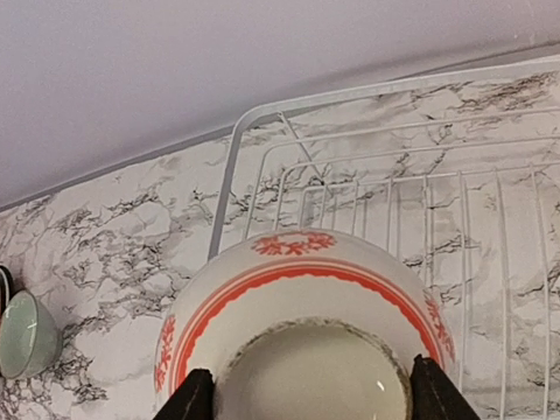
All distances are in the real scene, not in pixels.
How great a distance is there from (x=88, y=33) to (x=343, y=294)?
1.369 ft

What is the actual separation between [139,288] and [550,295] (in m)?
0.41

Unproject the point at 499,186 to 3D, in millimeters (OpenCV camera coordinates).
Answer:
(184, -18, 302)

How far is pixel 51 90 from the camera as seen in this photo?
0.46m

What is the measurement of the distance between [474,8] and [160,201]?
42.0 centimetres

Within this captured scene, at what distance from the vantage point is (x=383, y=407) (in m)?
0.09

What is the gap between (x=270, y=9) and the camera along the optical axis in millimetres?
354

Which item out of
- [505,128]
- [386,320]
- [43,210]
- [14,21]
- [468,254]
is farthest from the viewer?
[43,210]

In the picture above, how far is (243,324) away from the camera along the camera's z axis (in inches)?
4.05

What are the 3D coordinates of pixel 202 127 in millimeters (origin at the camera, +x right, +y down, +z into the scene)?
(-102, -107, 514)

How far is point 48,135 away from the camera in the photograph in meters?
0.55

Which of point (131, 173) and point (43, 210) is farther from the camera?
point (43, 210)

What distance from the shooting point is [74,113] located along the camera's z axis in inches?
19.76

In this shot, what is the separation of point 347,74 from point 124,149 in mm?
348

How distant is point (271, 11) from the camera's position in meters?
0.35

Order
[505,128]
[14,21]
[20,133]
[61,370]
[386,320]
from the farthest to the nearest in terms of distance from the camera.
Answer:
1. [20,133]
2. [61,370]
3. [14,21]
4. [505,128]
5. [386,320]

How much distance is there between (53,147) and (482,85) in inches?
24.10

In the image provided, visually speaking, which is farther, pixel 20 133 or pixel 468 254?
pixel 20 133

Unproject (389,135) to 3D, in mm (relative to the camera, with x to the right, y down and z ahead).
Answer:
(106, -71, 376)

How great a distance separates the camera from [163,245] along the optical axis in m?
0.45

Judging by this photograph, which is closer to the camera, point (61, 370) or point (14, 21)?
point (14, 21)

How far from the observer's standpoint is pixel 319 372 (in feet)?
0.30

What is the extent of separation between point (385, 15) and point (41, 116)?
484 mm
